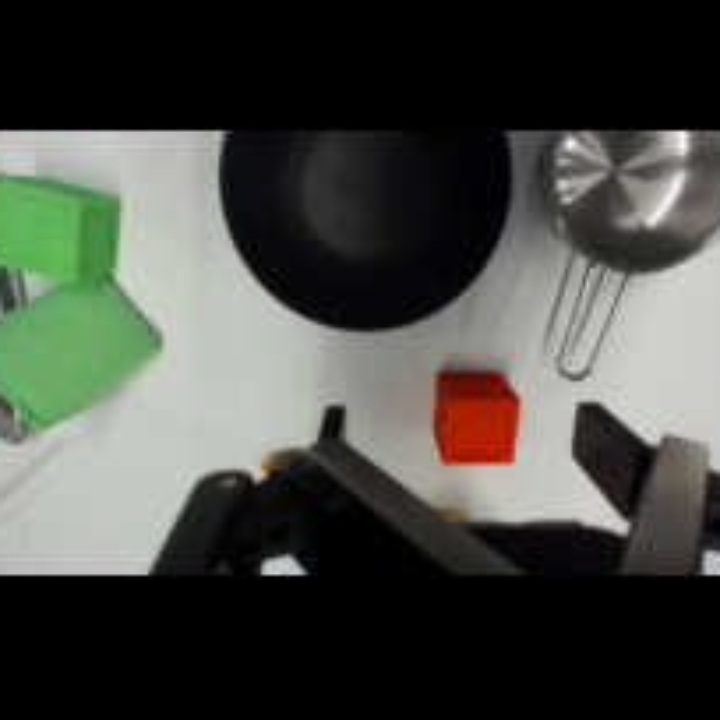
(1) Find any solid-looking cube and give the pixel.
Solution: (478, 414)
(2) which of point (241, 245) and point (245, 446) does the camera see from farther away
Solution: Point (245, 446) is more distant.
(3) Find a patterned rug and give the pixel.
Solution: I can't see the patterned rug here.
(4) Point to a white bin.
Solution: This photo doesn't show any white bin.
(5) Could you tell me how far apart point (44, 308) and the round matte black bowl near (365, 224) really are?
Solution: Somewhere around 237 mm.
